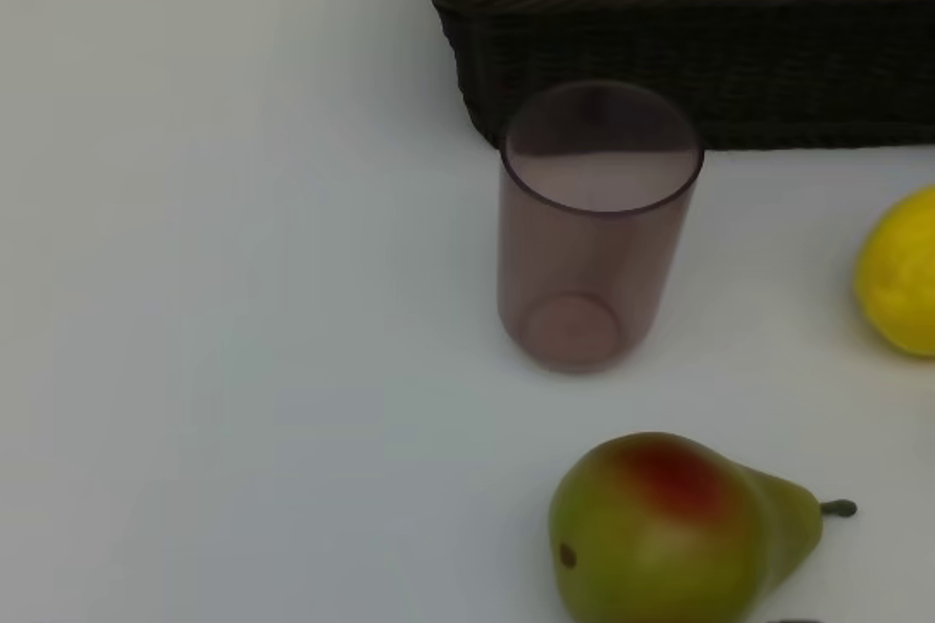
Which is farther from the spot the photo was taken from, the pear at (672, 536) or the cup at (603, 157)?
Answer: The more distant is the cup.
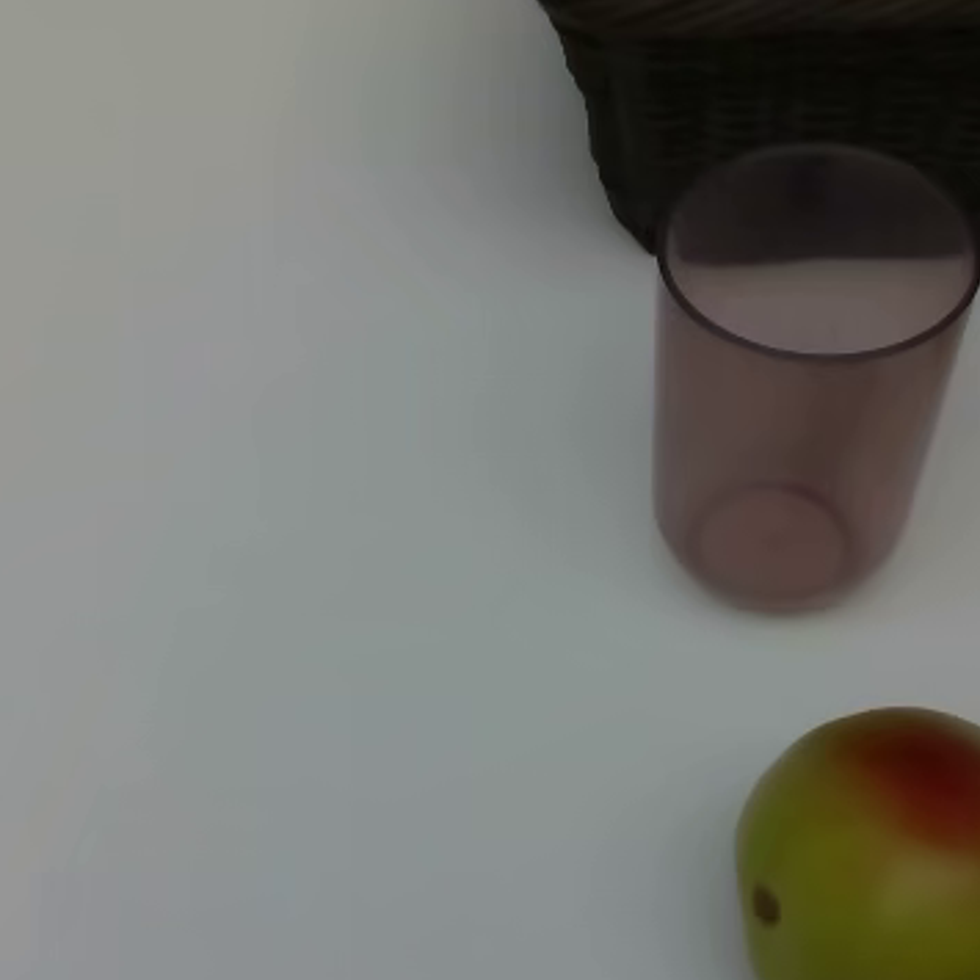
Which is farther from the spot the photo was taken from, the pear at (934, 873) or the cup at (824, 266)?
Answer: The more distant is the cup.
